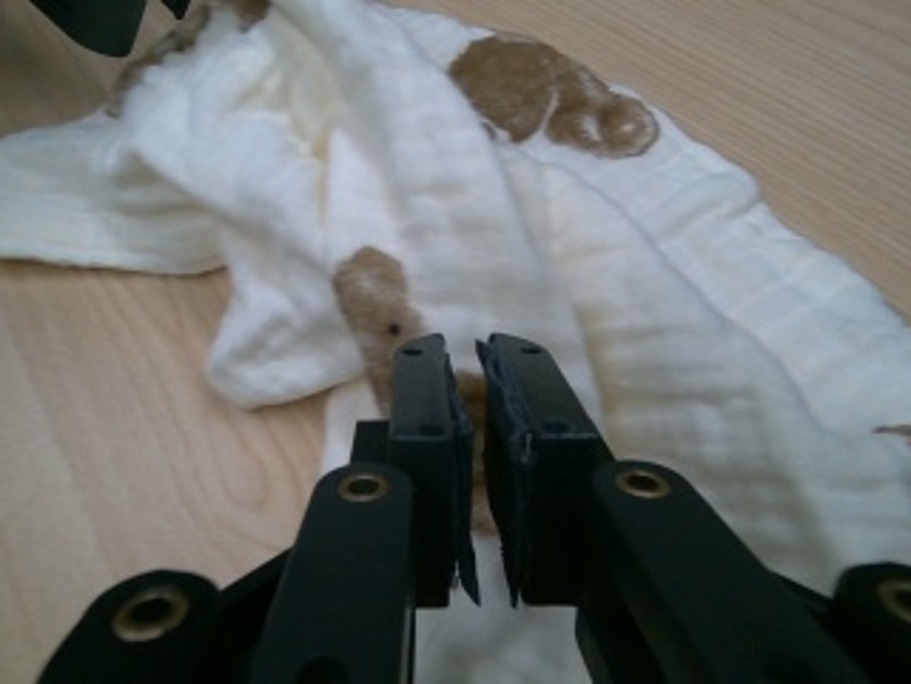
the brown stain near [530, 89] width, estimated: 0.024 meters
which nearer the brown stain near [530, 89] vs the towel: The towel
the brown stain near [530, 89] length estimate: 0.055 meters
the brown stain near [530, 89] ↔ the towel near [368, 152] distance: 0.064 meters
